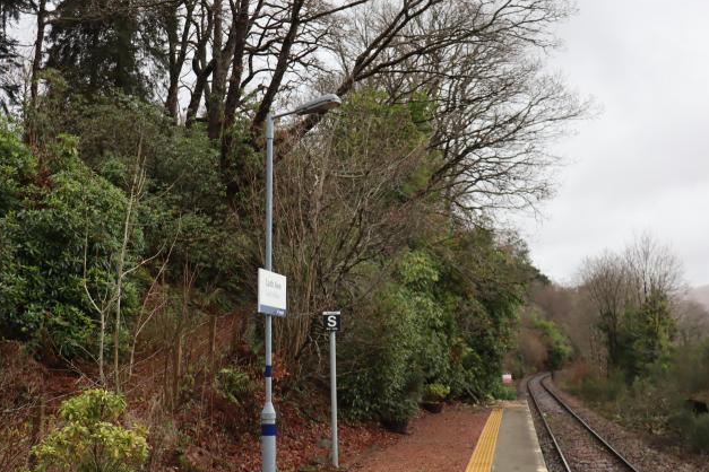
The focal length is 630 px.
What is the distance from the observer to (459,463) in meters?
12.6

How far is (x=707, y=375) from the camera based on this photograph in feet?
61.3

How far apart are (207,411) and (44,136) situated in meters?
6.98

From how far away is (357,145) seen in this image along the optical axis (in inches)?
625

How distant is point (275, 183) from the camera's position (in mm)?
13756

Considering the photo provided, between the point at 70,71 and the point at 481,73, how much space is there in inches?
550

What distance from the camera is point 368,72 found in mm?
17420

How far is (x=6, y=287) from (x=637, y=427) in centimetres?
1948

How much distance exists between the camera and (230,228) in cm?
1488

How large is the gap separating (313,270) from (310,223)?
3.29 feet

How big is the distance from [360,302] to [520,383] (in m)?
41.0

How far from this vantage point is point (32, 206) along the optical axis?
10.5 metres

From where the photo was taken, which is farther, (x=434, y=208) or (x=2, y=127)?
(x=434, y=208)

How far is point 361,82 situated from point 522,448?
14.4 meters

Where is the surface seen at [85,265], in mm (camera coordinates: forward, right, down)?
(9330, -3978, 443)

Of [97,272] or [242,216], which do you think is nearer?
[97,272]

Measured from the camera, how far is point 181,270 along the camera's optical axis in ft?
49.3

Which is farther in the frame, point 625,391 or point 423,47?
point 625,391

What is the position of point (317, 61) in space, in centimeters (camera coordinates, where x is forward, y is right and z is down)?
(1924, -113, -531)

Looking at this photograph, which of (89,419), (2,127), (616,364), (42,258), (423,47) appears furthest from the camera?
(616,364)

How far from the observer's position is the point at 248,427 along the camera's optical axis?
11.3 metres

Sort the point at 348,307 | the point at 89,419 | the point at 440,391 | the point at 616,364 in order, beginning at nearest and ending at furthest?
the point at 89,419
the point at 348,307
the point at 440,391
the point at 616,364

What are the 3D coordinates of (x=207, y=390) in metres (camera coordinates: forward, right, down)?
(10.43, -2.43, 2.55)
